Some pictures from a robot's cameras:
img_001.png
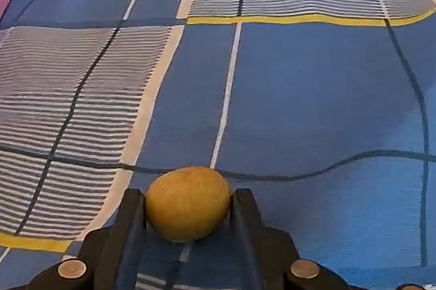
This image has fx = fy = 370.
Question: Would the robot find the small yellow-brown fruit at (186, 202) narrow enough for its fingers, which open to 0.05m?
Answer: yes

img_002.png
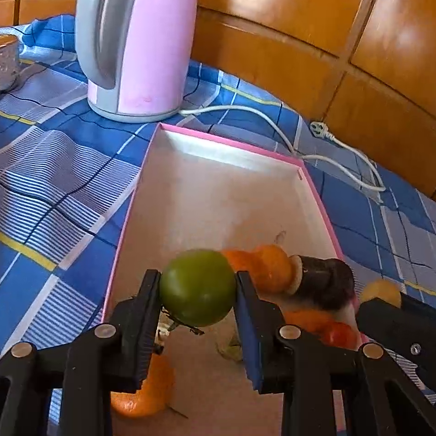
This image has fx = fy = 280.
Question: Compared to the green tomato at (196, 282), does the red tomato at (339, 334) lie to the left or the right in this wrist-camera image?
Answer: right

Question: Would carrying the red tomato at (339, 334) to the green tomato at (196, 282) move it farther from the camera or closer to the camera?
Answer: closer

